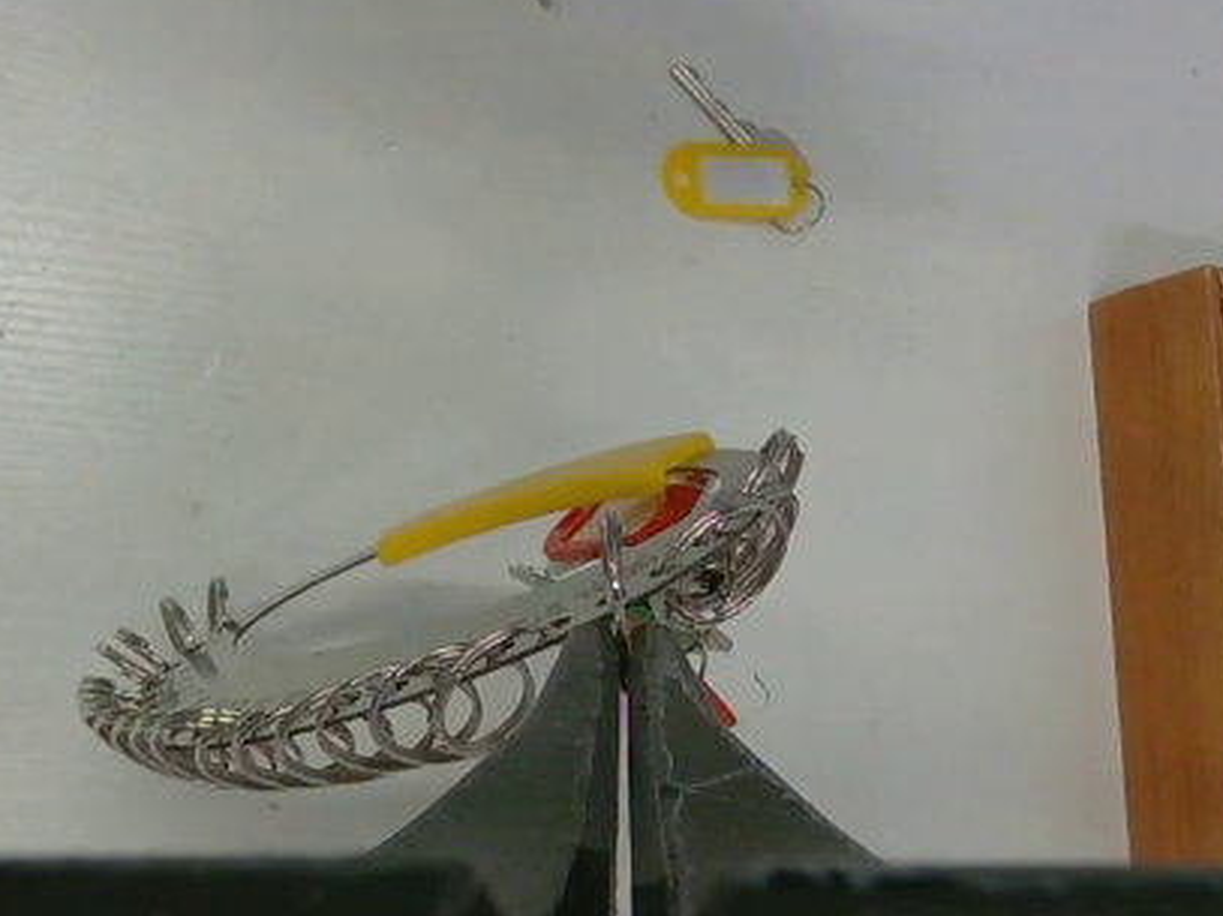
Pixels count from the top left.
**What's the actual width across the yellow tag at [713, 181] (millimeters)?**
I'd put it at 23 mm.

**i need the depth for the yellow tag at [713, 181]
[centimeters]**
I'd say 34.1 cm.

